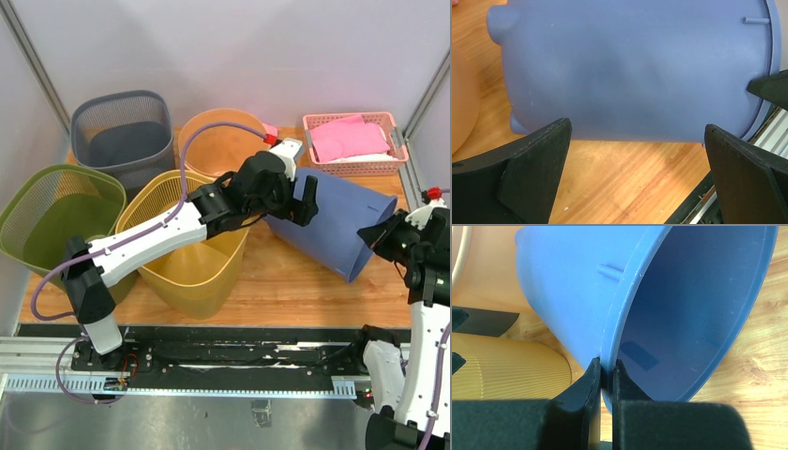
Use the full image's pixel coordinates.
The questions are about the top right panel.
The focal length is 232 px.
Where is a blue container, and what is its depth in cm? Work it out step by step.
Location: (634, 55)
Endpoints: (502, 58), (780, 55)
Span in pixels = √((780 − 502)² + (58 − 55)²) = 278 px
Actual span ≈ 27.5 cm
Depth = focal length × actual span ÷ span in pixels = 232 × 27.5 ÷ 278 = 22.9 cm
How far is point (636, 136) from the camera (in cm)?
26.1
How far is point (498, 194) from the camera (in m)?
0.074
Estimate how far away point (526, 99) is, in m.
0.234
